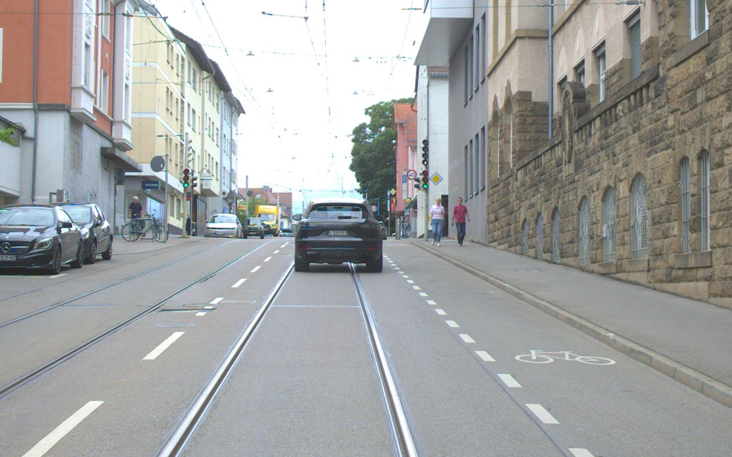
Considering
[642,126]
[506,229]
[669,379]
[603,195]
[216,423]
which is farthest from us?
[506,229]

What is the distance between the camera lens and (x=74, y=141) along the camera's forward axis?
51.2 metres

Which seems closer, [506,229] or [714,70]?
[714,70]

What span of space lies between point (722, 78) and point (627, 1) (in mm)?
13033

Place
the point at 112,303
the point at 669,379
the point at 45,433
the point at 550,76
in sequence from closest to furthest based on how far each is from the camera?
1. the point at 45,433
2. the point at 669,379
3. the point at 112,303
4. the point at 550,76

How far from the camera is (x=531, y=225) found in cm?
4200

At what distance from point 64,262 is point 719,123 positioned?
45.6ft

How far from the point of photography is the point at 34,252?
28.6m

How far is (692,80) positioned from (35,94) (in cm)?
3308

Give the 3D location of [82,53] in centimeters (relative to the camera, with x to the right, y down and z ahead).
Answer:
(-1016, -622, 5186)

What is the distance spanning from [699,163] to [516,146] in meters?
23.3

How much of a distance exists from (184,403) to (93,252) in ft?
71.1

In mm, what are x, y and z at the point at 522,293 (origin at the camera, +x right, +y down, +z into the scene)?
(2729, 1139, 25412)

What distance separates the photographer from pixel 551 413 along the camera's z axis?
36.1 feet

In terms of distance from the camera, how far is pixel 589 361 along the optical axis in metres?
14.7

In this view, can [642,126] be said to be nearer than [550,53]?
Yes

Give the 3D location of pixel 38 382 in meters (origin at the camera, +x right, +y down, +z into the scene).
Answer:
(-2.80, 1.31, 12.38)

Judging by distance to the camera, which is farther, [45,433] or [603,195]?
[603,195]

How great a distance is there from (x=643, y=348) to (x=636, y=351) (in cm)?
13

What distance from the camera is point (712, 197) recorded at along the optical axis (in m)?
21.7

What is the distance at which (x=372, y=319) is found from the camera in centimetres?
1934

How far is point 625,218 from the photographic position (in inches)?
1138

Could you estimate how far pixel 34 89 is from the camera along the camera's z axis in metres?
51.1
